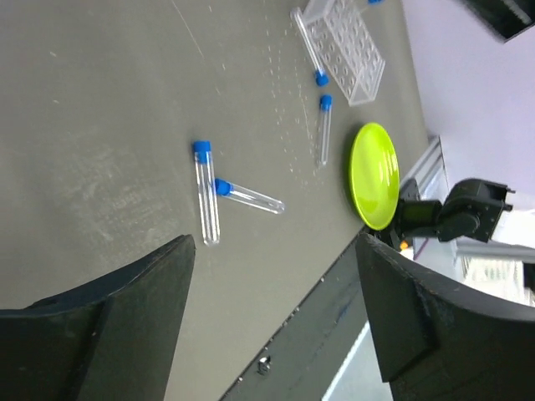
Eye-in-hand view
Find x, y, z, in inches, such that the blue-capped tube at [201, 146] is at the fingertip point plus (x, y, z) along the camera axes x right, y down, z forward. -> (-2.2, -2.4, 4.2)
